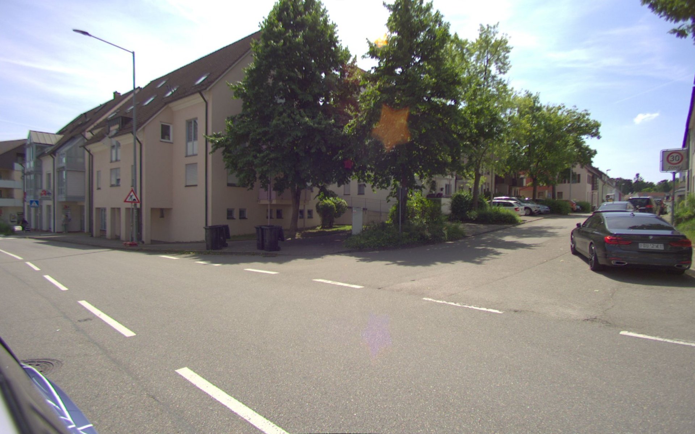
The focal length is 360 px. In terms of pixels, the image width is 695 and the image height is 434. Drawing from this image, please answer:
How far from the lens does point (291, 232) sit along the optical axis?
21.7m

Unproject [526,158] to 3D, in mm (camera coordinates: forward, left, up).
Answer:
(35306, -18076, 5473)

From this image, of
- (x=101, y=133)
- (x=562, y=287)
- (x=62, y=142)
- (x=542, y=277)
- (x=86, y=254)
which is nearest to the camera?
(x=562, y=287)

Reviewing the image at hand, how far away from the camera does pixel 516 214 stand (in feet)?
89.3

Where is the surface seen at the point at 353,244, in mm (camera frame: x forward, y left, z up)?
(15653, -497, -1199)

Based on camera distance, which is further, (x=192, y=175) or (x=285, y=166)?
(x=192, y=175)

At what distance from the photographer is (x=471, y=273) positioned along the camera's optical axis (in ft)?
30.9

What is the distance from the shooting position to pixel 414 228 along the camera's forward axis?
17314 mm

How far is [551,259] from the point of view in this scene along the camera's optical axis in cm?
1152

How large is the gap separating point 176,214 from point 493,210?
2183cm

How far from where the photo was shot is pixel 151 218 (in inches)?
1013

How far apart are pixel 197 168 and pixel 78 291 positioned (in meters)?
15.2

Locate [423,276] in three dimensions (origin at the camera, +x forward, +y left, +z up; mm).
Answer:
(9302, -2102, -1509)

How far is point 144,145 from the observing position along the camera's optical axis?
888 inches

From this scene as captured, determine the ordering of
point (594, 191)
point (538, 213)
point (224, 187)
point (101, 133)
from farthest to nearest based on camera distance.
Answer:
1. point (594, 191)
2. point (538, 213)
3. point (101, 133)
4. point (224, 187)

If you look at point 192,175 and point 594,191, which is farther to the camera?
point 594,191

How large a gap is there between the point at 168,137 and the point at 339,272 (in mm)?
19351

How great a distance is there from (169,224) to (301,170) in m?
11.9

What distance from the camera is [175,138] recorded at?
930 inches

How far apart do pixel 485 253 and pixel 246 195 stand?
15.2 meters

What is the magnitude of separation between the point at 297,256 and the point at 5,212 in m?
68.0

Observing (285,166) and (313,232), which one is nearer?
(285,166)

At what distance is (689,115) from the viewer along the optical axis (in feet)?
71.0
